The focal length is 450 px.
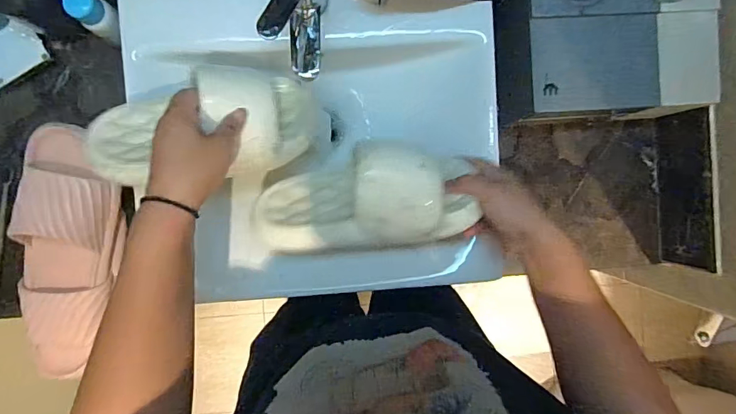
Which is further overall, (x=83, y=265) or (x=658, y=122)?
(x=658, y=122)

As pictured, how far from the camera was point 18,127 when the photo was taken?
654 millimetres

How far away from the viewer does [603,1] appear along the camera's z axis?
0.54 metres

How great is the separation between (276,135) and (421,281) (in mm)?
261

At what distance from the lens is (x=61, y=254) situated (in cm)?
57.0

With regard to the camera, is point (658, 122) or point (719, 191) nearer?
point (719, 191)

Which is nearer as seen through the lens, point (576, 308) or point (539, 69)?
point (576, 308)

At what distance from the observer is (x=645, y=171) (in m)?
0.68

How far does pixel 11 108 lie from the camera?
25.38 inches

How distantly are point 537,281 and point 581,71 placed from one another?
0.29 metres

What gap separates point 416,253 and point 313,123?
0.21m

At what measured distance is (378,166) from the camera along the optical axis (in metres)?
0.46

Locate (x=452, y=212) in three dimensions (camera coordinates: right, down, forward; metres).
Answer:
(0.088, 0.006, 0.467)

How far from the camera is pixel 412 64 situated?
0.59 meters

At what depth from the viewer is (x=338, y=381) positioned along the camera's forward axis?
14.88 inches

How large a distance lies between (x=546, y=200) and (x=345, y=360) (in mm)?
447

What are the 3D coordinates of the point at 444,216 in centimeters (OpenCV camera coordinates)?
(8.0, 0.9, 46.6)

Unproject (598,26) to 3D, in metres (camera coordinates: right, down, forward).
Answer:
(0.289, -0.226, 0.554)

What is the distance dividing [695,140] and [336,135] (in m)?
0.50

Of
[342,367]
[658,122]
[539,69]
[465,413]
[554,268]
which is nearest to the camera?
[465,413]

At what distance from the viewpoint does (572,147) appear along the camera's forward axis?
0.70 meters

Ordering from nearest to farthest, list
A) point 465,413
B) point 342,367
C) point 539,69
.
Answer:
point 465,413
point 342,367
point 539,69

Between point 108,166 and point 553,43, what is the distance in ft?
1.75
